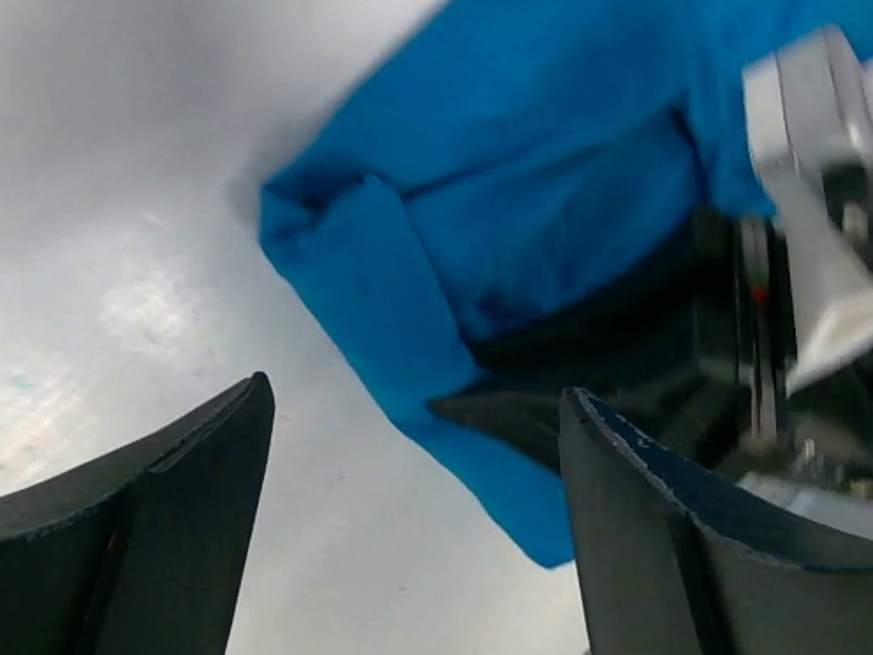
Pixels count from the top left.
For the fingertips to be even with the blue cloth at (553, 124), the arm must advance 147 mm.
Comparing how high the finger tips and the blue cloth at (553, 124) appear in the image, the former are lower.
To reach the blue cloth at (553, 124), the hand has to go right.
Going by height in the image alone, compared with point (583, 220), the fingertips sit lower.
